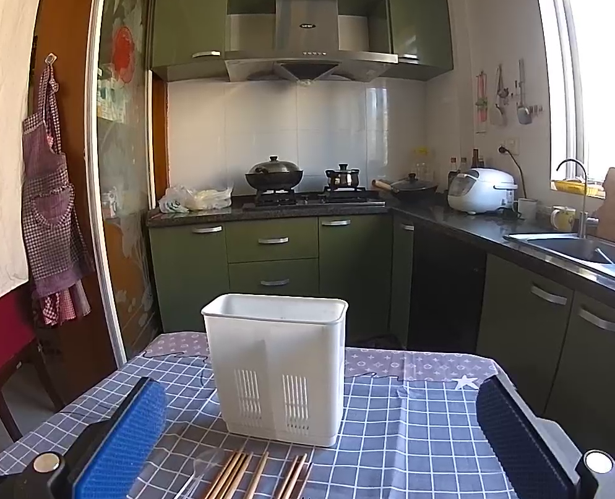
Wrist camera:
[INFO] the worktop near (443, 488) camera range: 29.9 cm
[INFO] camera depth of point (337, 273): 198.7 cm
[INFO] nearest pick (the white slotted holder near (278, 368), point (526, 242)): the white slotted holder near (278, 368)
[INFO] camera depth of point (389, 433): 38.9 cm
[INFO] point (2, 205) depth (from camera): 98.4 cm
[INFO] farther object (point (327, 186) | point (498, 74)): point (327, 186)
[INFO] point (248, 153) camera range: 230.4 cm
